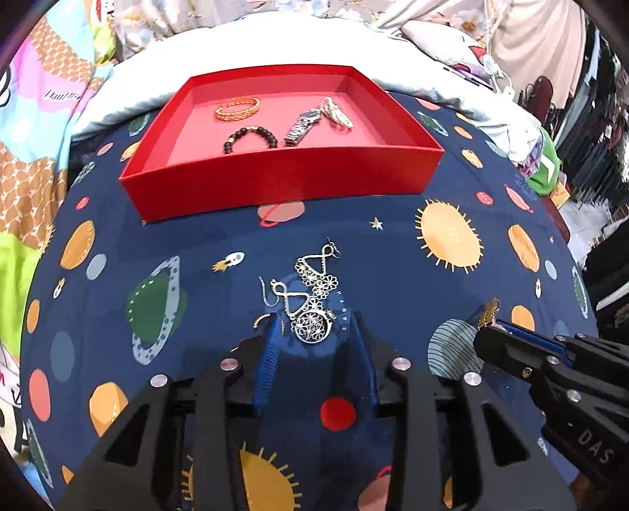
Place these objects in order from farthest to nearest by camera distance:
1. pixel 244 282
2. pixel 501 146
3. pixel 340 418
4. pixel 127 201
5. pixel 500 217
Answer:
pixel 501 146
pixel 500 217
pixel 127 201
pixel 244 282
pixel 340 418

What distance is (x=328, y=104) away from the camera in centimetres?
25.6

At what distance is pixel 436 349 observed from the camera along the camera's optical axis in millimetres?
132

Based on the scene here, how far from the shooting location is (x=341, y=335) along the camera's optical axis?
0.441 feet

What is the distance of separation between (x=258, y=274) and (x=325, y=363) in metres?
0.068

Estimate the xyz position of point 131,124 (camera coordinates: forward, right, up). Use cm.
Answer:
(25.4, -28.5, 20.5)

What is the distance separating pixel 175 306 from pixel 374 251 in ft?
0.452

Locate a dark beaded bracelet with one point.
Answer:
(251, 138)

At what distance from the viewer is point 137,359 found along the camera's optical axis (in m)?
0.111

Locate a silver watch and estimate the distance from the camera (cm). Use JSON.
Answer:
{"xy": [302, 126], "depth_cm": 22.8}

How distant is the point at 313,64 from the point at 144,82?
0.315m

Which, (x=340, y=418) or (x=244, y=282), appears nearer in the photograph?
(x=340, y=418)

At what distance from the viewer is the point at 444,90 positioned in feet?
1.113

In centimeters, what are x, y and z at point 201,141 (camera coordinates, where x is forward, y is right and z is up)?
(22.1, -12.3, 12.4)

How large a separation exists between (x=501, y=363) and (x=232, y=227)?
18.6 centimetres

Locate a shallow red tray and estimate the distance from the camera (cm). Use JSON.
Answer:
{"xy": [282, 177], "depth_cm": 15.6}

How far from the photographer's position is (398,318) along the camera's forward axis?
0.465 feet

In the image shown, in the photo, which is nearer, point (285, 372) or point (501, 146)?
point (285, 372)

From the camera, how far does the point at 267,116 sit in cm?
25.5

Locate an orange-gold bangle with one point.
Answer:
[236,107]

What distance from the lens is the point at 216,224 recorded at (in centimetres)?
16.5

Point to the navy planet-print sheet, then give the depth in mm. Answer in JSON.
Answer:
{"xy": [393, 267], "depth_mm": 159}
